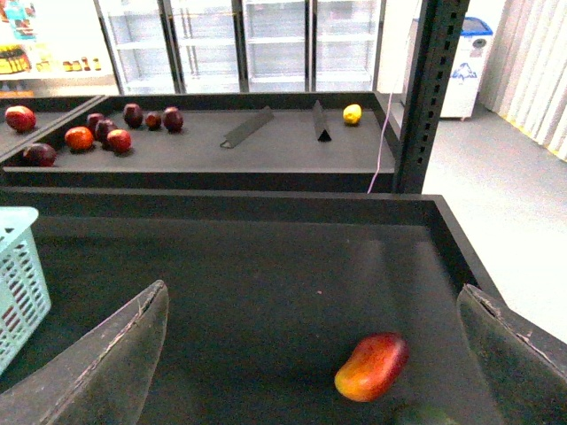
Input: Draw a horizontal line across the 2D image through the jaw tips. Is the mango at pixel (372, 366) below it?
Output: yes
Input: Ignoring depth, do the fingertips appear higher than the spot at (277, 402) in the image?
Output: yes
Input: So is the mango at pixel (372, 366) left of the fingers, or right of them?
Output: right
